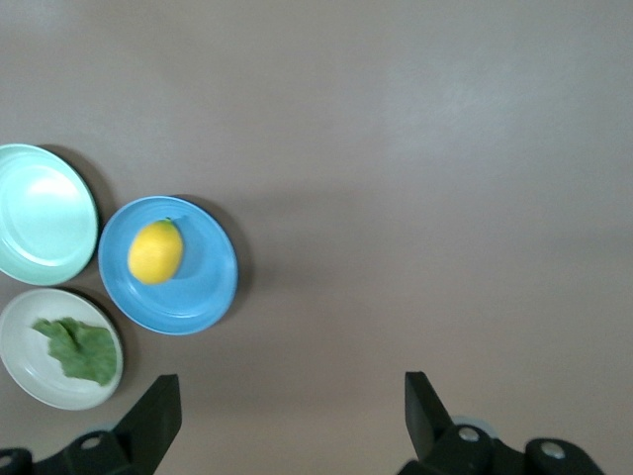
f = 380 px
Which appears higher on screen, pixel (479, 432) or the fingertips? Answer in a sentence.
In the photo, the fingertips appear higher than pixel (479, 432).
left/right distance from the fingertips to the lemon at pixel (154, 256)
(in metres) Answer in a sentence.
Lining my fingers up with the lemon at pixel (154, 256) takes a sideways move of 0.194 metres to the left.
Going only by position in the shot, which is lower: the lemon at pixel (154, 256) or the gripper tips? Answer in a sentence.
In the shot, the gripper tips appear lower than the lemon at pixel (154, 256).
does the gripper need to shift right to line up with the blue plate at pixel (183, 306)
No.
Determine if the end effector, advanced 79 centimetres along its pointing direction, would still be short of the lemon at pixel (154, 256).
No.
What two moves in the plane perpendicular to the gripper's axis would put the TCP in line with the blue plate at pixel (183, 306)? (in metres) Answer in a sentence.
In the gripper's own frame, pointing the fingers straight at the blue plate at pixel (183, 306) calls for a shift of 0.179 metres to the left and 0.080 metres down.
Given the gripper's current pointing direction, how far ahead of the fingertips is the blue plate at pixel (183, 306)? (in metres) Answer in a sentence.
The gripper's remaining advance to be level with the blue plate at pixel (183, 306) is 0.377 metres.
